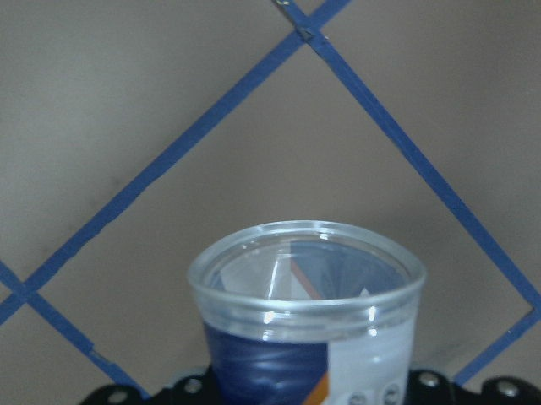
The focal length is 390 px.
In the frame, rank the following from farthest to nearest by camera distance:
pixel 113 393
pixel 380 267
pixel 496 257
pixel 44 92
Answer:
pixel 496 257 → pixel 44 92 → pixel 380 267 → pixel 113 393

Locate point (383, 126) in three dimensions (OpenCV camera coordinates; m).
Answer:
(0.069, -0.047, 0.242)

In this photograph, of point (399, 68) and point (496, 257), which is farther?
point (496, 257)

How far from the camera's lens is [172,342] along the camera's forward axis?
255 mm

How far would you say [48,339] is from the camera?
0.820ft

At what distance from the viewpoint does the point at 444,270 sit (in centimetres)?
25.8

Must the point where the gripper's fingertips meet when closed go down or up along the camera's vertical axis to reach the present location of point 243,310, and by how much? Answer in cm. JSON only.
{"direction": "up", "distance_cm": 2.0}

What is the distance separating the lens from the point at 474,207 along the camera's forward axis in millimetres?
253

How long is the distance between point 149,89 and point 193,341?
160mm

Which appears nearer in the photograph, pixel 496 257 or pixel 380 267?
pixel 380 267

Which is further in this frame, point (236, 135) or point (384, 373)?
point (236, 135)

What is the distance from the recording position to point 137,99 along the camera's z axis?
0.758 feet

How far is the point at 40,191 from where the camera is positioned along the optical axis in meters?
0.236

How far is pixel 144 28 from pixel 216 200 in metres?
0.108

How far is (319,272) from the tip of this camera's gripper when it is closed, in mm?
44

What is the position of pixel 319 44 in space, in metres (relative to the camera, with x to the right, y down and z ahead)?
(0.028, -0.095, 0.232)

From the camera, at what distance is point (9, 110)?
228 mm

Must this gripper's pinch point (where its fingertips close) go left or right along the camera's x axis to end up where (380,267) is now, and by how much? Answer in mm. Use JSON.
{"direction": "right", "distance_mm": 45}

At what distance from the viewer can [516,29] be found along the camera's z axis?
0.238 m

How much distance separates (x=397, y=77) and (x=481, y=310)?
0.164 meters

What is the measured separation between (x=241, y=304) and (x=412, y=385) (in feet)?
0.193

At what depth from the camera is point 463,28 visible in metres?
0.236

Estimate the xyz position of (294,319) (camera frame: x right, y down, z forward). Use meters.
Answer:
(0.008, 0.040, 0.135)

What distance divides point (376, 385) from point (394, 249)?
5.84 inches

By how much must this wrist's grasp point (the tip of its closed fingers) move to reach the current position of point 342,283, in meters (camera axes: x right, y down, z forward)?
(0.023, -0.018, 0.035)

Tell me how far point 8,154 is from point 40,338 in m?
0.117

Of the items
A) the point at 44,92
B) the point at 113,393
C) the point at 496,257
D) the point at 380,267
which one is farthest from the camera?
the point at 496,257
